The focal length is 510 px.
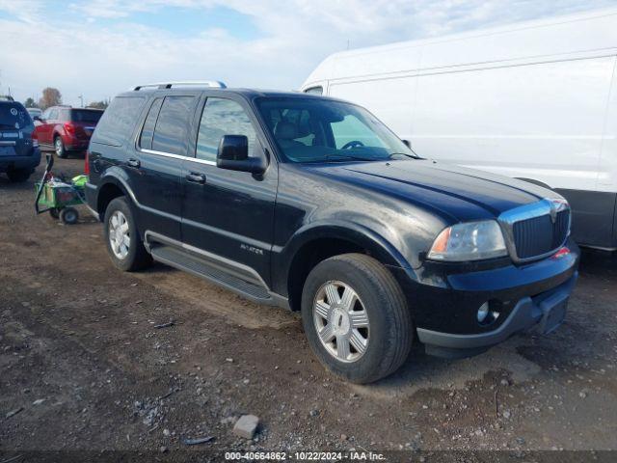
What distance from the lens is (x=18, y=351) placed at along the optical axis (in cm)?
352

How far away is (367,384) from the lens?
3.21m

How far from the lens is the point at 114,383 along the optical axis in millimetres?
3162

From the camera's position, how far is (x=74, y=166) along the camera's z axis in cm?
1468

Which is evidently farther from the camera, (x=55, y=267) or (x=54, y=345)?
(x=55, y=267)

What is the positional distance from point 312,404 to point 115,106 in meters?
4.08

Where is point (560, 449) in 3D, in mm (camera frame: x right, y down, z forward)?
(1332, 1149, 2672)

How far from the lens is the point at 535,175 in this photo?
542cm

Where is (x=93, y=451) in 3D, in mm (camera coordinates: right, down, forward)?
(-1077, 1106, 2537)

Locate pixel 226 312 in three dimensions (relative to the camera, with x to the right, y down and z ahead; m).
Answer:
(-0.71, 0.69, 4.35)

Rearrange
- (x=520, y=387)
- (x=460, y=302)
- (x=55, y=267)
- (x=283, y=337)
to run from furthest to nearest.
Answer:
(x=55, y=267)
(x=283, y=337)
(x=520, y=387)
(x=460, y=302)

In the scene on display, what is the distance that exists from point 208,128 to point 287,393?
7.42 feet

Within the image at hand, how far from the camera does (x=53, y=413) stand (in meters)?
2.85

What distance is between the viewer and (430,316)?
2.81 meters

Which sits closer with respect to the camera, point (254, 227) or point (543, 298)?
point (543, 298)

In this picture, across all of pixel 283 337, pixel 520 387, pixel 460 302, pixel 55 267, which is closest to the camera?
pixel 460 302

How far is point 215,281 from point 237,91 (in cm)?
154

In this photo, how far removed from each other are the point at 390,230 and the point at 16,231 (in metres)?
6.16

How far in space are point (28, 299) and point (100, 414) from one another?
7.06ft

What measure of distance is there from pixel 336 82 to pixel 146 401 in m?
5.80

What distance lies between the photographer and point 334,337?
3309 mm

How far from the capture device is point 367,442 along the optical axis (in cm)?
270

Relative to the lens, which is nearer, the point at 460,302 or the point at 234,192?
the point at 460,302
